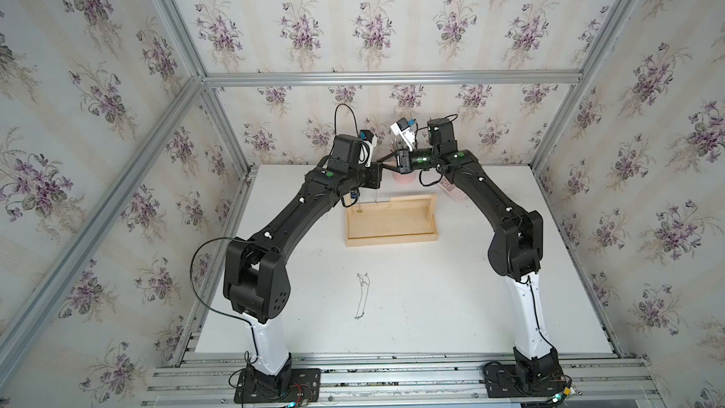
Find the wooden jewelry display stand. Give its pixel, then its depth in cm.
(412, 220), 106.3 cm
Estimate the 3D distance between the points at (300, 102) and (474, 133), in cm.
65.2
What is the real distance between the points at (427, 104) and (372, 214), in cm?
43.4
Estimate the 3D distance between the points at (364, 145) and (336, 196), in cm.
14.7
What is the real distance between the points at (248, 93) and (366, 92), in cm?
39.4
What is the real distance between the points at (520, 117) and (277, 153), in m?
0.94
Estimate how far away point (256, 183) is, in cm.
117.9
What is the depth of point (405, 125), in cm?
81.4
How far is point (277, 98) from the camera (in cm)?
104.0
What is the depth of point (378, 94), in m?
1.04
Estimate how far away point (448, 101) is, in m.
1.07
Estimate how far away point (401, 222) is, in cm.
105.7
